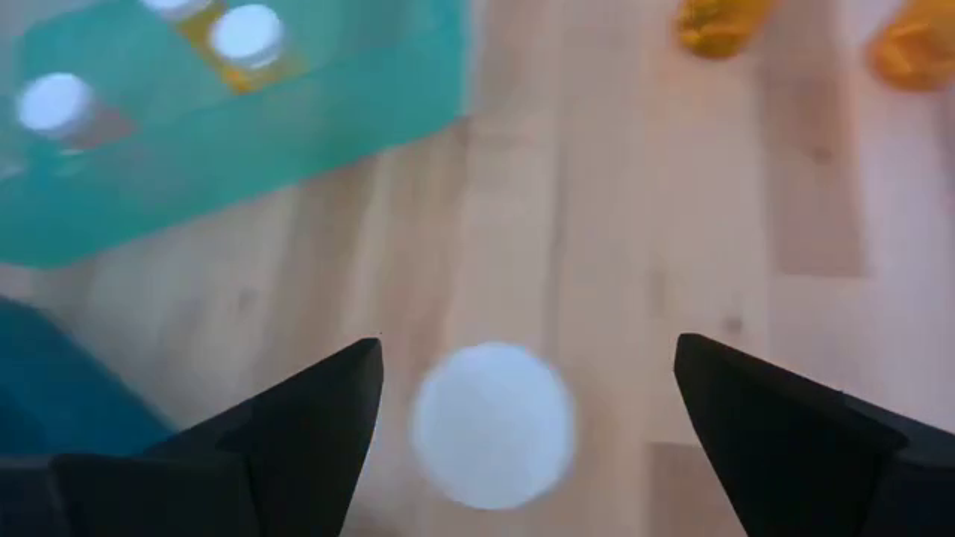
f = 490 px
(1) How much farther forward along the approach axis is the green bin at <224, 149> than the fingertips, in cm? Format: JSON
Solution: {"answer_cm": 10.7}
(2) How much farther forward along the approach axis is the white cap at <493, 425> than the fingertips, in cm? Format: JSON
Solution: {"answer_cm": 1.6}
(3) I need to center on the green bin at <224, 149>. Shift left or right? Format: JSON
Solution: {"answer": "left"}
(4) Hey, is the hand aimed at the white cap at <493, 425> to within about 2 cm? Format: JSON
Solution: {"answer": false}
